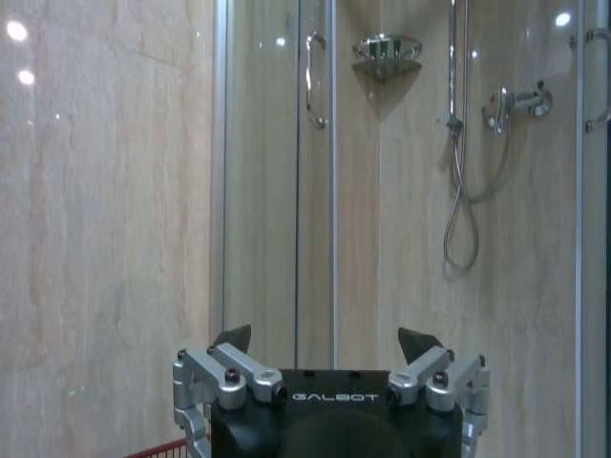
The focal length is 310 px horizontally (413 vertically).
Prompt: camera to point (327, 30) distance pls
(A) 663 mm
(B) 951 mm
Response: A

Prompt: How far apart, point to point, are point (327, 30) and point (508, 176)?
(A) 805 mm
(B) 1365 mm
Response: A

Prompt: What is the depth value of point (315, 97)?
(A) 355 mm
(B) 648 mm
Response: B

